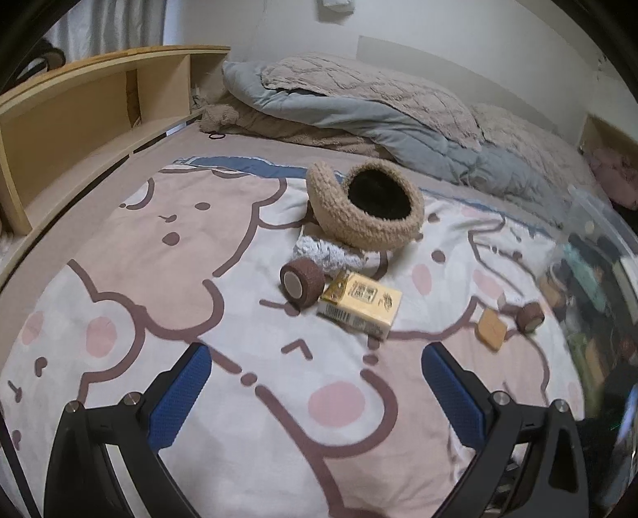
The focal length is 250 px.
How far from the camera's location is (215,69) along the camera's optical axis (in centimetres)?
82.4

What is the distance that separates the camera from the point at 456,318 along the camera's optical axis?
0.843 ft

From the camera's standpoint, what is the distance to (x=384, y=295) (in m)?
0.24

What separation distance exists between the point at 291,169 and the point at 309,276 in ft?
1.03

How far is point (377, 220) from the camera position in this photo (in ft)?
0.85

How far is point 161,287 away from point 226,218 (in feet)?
0.48

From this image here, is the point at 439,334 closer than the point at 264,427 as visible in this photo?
No

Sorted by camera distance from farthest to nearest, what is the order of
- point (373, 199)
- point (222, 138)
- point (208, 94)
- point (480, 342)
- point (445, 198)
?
point (208, 94), point (222, 138), point (445, 198), point (373, 199), point (480, 342)

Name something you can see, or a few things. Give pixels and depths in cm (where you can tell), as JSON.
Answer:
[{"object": "white lacy cloth", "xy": [323, 254], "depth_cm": 27.3}, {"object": "brown bandage roll", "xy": [302, 281], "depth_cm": 24.0}, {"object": "yellow tissue pack", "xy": [362, 305], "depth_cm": 23.0}, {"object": "wooden shelf headboard", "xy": [80, 115]}, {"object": "clear plastic bin", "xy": [594, 279]}, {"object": "grey-blue duvet", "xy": [378, 111], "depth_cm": 56.9}]

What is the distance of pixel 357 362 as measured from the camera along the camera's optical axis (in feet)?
0.69

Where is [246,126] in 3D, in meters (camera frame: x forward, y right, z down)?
(0.634, -0.207, -0.384)

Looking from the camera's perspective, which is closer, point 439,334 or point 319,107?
point 439,334

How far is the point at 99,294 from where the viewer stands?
0.19m

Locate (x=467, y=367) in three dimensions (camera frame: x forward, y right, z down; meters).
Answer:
(0.209, 0.154, 0.109)

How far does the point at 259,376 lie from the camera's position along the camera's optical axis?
0.19 metres

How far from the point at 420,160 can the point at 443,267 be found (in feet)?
1.37

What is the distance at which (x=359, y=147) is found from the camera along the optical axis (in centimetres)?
63.7

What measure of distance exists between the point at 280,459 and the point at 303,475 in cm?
2.1
